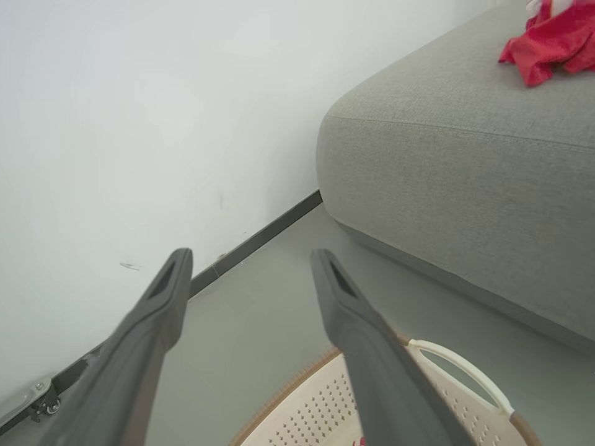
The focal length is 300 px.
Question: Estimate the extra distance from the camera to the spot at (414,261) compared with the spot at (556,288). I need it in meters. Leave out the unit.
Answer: 0.200

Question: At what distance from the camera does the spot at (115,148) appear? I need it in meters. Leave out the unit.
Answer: 0.558

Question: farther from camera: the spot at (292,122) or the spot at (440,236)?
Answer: spot at (292,122)

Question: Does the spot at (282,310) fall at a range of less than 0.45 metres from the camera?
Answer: Nope.

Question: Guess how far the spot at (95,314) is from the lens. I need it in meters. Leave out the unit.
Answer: 0.623

